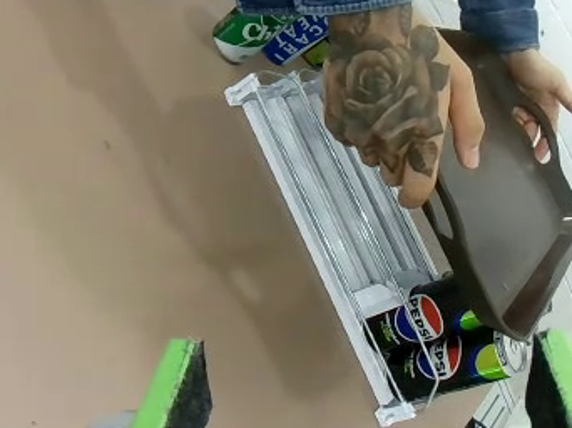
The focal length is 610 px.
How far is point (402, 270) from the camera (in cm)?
70.3
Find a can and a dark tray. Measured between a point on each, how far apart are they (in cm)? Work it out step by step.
Can: at (240, 35), depth ≈ 61.5 cm
Dark tray: at (507, 221), depth ≈ 59.0 cm
Gap across the image ≈ 33.4 cm
Depth gap = 61.5 − 59.0 = 2.5 cm
Total distance = √(gap across the image² + depth gap²) = √(33.4² + 2.5²) = 33.5 cm
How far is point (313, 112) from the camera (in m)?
0.70
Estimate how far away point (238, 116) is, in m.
0.61
